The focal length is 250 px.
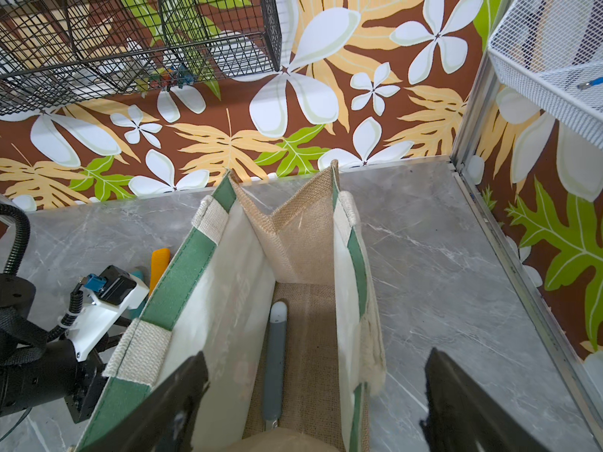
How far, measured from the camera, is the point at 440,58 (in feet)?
1.508

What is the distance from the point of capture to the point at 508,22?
0.248m

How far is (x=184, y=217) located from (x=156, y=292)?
0.414m

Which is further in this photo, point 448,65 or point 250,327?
point 448,65

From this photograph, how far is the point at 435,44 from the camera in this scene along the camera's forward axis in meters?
0.444

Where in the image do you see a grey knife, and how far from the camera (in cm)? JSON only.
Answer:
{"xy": [276, 364], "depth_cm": 36.7}

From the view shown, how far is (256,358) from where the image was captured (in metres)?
0.363

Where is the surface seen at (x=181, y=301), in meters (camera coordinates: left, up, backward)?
(0.108, -0.064, -0.234)

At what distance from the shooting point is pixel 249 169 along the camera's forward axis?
646 millimetres

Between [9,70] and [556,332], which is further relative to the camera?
[9,70]

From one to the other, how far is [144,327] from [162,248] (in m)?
0.392

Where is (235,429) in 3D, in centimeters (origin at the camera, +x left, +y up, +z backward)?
(7.9, -22.8, -30.9)

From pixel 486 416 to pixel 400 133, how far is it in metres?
0.594

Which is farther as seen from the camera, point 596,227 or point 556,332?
point 556,332

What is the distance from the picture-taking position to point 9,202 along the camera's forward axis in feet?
2.349

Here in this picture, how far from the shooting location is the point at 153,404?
73 millimetres

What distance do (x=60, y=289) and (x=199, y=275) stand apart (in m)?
0.493

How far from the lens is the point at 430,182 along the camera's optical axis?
21.42 inches
